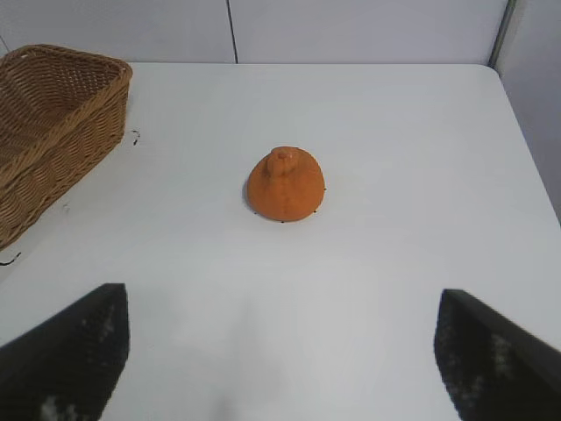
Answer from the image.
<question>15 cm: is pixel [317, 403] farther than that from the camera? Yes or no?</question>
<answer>Yes</answer>
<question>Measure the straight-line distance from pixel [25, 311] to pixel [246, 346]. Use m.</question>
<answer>I get 0.20 m.</answer>
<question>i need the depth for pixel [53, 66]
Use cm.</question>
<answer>I'd estimate 57 cm.</answer>
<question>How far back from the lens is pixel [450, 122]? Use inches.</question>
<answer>Roughly 23 in.</answer>
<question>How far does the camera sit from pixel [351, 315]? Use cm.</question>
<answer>Somewhere near 39 cm.</answer>
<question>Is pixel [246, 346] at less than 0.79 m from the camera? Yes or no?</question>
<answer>Yes</answer>
